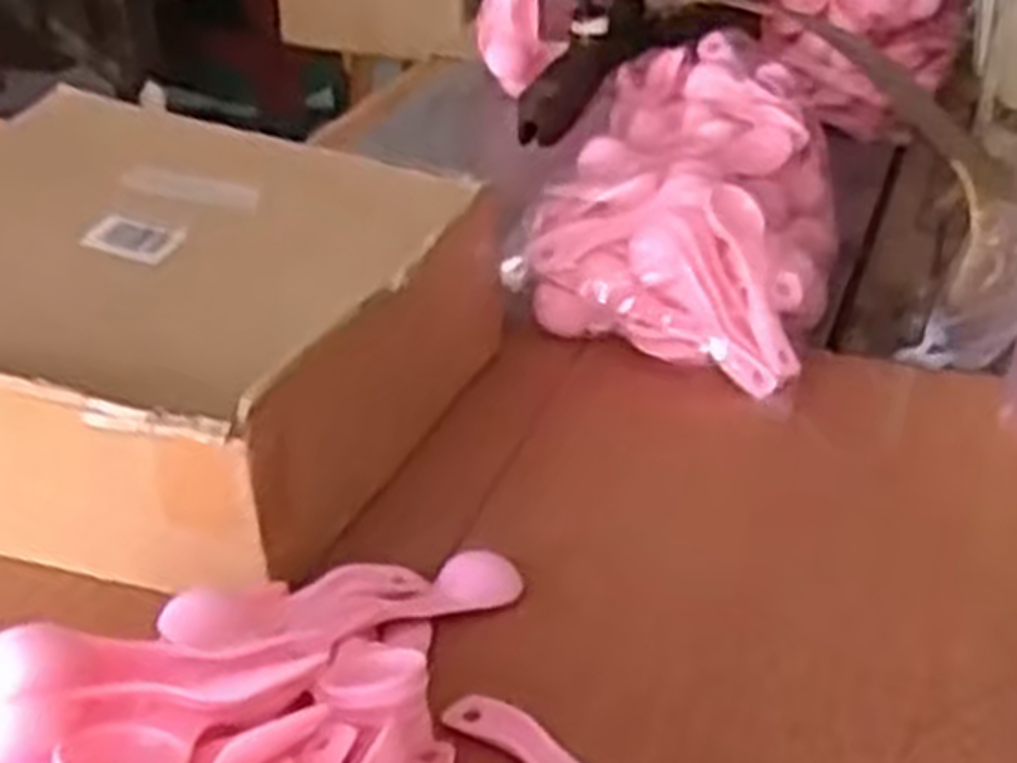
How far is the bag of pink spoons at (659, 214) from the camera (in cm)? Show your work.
Edge pixels: (736, 35), (738, 389)
True size ≈ 22.0 cm
Size in pixels = √((738 - 736)² + (389 - 35)²) = 354 px
Focal length ≈ 1430 px
Depth = focal length × true size / size in pixels = 1430 × 22.0 / 354 = 88.9 cm
